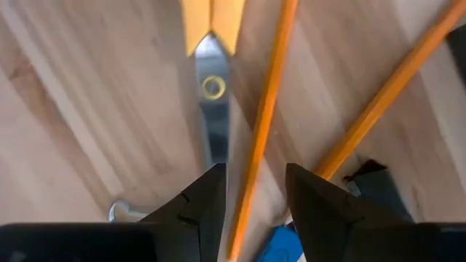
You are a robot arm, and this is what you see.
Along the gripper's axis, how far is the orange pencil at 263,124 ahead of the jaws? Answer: About 0.011 meters.
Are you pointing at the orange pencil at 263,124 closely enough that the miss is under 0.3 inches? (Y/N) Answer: N
